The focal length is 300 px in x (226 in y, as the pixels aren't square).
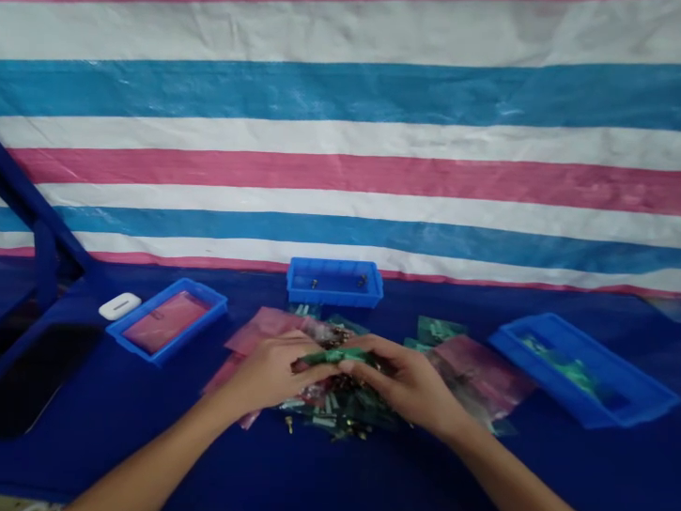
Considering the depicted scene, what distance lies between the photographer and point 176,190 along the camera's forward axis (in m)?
0.412

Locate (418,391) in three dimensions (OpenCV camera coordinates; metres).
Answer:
(0.069, 0.170, 0.319)

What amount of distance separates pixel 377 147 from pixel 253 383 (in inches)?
15.76

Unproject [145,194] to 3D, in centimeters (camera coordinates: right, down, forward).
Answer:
(-30.7, -12.8, 40.5)

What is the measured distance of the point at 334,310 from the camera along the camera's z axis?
0.499 meters

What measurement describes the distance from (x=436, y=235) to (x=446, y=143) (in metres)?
0.191

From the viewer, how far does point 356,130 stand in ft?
1.252

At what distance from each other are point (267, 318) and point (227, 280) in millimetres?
221

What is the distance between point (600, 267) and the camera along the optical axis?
56.7 centimetres

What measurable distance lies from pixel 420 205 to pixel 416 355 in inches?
11.32

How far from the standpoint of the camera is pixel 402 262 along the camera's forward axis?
1.865 feet

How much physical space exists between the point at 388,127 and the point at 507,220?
0.869 feet

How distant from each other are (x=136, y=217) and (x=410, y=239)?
0.466 m

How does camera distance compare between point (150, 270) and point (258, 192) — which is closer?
point (258, 192)

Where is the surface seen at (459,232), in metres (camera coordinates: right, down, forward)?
(0.181, -0.051, 0.528)

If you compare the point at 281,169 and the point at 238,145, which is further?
the point at 281,169

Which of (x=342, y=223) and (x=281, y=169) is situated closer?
(x=281, y=169)

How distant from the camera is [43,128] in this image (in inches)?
11.44

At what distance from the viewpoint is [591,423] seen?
418 millimetres

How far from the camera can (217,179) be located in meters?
0.410

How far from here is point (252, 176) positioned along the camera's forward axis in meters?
0.416
